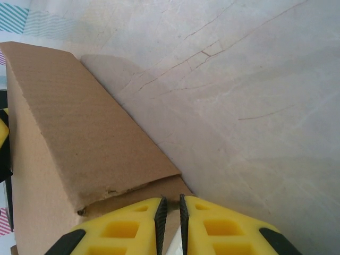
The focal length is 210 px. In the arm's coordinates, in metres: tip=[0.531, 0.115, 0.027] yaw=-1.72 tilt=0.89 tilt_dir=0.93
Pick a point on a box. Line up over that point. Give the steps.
Box: pixel (69, 133)
Where the gripper would land: (171, 206)
Error right in the picture ≈ -0.042 m
Error up in the picture ≈ 0.033 m
Picture right, in the arm's axes = (cos(yaw), sin(yaw)) = (cos(-1.72), sin(-1.72)) = (-0.149, -0.989)
Picture up, in the arm's axes = (-sin(yaw), cos(yaw)) = (0.989, -0.149)
Move = error right * picture right + error up * picture up = -0.042 * (-0.149, -0.989) + 0.033 * (0.989, -0.149) = (0.039, 0.037) m
New position = tip + move = (0.531, 0.115) + (0.039, 0.037) = (0.570, 0.152) m
Length of the move = sqrt(0.039^2 + 0.037^2) = 0.054 m
Lined up before moving (within 0.02 m)? 0.054 >= 0.02, so no
